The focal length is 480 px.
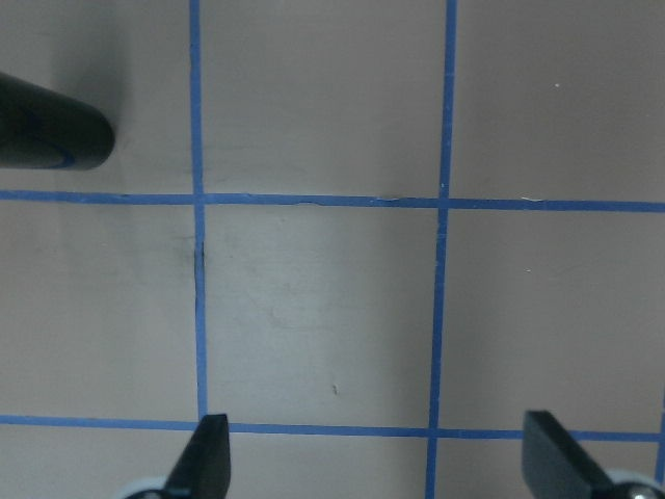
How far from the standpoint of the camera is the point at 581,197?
46.7cm

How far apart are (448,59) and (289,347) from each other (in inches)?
12.60

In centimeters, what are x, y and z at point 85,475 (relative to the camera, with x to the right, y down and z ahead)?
(-26.9, 24.3, 51.2)

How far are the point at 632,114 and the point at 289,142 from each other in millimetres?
328

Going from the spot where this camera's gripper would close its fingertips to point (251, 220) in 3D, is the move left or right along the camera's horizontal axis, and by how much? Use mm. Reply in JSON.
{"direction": "left", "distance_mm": 96}

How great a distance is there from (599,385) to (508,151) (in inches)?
10.12

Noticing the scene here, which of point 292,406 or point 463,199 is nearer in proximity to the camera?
point 463,199

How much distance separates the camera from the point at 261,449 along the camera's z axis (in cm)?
50.5

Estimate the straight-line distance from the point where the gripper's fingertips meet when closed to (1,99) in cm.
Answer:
31.7

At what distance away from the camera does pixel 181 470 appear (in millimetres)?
114

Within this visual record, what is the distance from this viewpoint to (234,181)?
1.538 ft

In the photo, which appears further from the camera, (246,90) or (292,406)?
(292,406)

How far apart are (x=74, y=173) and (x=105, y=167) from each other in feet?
0.103

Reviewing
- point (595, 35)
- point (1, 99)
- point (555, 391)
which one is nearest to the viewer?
point (1, 99)

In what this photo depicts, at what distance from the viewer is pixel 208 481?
0.407ft

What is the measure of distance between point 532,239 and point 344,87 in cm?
23.5

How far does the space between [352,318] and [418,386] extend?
98 mm

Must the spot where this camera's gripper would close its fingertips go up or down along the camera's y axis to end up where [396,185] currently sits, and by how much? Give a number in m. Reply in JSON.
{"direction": "up", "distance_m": 0.120}

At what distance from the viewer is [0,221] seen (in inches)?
18.77

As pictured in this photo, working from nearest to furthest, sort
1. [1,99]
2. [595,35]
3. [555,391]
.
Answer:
[1,99]
[595,35]
[555,391]

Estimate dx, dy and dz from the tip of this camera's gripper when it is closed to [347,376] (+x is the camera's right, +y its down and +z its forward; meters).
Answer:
(-0.001, 0.073, 0.333)

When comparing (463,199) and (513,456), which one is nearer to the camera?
(463,199)

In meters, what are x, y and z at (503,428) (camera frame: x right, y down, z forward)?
(0.173, 0.187, 0.499)

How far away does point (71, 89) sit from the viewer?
460 mm

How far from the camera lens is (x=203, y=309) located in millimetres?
486

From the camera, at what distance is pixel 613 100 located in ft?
1.490

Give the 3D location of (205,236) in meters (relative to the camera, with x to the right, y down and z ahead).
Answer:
(-0.131, -0.012, 0.476)
